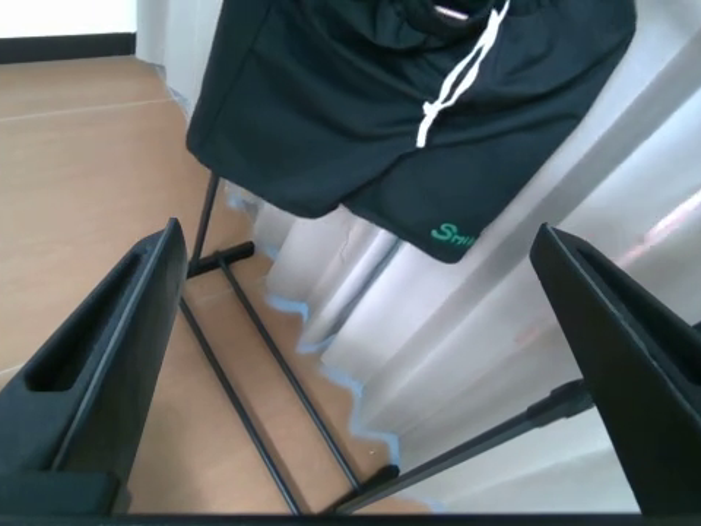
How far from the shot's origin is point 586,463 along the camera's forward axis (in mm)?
814

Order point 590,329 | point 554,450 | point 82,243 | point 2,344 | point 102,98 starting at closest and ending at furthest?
point 590,329 < point 554,450 < point 2,344 < point 82,243 < point 102,98

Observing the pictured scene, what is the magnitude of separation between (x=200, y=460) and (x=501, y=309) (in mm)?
772

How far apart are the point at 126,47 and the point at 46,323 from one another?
1.304 meters

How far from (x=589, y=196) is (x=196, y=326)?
999mm

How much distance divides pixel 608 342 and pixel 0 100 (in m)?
1.857

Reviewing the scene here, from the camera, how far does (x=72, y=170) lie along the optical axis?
4.592ft

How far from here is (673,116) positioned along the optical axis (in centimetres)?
55.4

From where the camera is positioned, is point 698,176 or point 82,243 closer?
point 698,176

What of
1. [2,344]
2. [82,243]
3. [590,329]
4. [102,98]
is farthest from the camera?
[102,98]

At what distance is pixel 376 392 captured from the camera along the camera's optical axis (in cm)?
119.2

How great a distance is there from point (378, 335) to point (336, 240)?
253mm

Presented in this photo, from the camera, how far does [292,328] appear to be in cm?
137.9

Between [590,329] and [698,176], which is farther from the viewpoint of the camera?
[698,176]

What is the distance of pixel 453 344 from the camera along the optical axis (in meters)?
0.892

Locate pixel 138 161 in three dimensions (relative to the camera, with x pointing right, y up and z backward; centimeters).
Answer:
(-70.8, 33.7, -151.9)

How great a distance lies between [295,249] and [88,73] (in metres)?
1.130

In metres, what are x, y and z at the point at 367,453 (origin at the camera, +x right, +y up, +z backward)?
(0.043, -0.509, -1.254)

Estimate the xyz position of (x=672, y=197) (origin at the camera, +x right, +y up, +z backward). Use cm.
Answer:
(39.3, 7.9, -59.0)

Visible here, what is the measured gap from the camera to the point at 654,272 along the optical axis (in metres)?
0.632

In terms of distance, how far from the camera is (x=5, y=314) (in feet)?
3.546

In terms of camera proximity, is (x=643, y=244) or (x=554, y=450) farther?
(x=554, y=450)

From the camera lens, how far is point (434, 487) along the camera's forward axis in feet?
3.769
